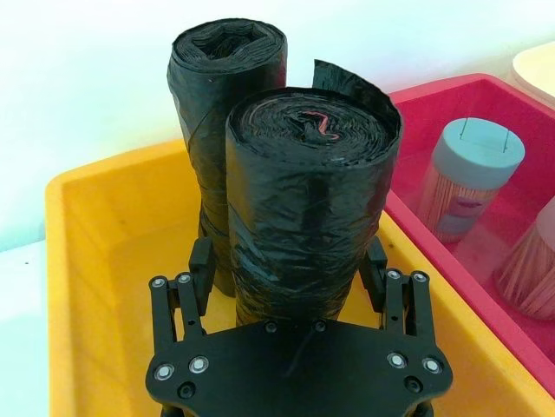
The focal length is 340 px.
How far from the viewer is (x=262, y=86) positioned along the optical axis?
0.124m

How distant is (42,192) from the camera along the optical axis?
9.97 inches

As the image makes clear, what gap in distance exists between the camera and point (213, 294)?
241mm

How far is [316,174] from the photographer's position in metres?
0.080

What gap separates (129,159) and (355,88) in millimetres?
176

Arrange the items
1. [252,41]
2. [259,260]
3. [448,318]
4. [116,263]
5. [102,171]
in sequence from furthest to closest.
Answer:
1. [116,263]
2. [102,171]
3. [448,318]
4. [252,41]
5. [259,260]

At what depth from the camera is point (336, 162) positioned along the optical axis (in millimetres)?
81

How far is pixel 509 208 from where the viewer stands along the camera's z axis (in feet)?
0.967

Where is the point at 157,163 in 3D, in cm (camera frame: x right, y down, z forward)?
(-8.3, -3.2, 23.7)

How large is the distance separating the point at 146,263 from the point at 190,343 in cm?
16.5

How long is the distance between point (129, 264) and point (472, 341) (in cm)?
22.4

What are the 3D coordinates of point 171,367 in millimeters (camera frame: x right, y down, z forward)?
(-31, 47, 100)

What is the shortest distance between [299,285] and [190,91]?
0.260 ft

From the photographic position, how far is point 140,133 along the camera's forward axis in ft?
0.825

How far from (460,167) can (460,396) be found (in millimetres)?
132

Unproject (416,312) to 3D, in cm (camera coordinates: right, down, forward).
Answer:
(5.5, 4.0, 13.4)

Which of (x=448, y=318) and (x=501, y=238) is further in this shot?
(x=501, y=238)

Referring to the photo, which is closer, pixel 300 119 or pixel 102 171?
pixel 300 119

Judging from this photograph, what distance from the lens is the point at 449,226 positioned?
252 millimetres

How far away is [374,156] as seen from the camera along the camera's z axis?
85 mm

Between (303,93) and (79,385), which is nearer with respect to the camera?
(303,93)

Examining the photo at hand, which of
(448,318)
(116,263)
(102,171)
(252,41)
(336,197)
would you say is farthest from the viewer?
(116,263)

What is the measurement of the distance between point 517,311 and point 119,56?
0.305 metres
